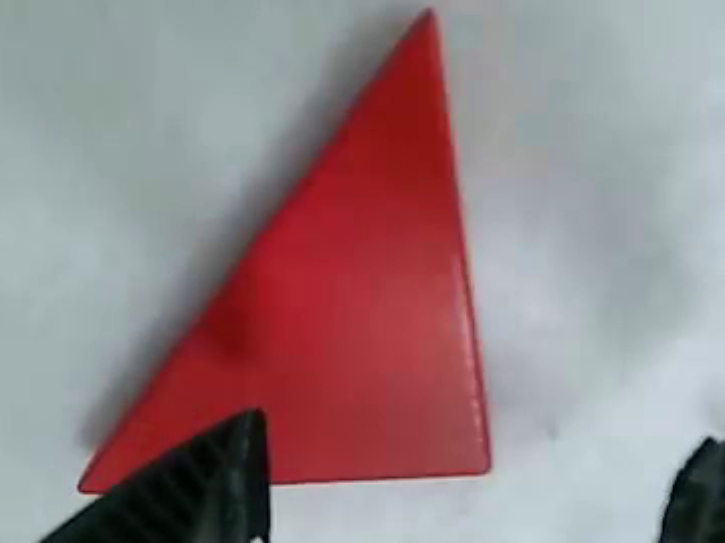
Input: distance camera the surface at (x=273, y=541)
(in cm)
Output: ~15.8 centimeters
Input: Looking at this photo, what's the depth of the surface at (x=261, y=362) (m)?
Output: ~0.137 meters
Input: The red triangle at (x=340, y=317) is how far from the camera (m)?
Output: ~0.133 meters
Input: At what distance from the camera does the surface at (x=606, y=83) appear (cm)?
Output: ~11.9 centimeters
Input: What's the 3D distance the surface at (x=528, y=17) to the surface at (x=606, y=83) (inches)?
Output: ~0.5 inches
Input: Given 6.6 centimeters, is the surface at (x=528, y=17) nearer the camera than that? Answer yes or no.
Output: No
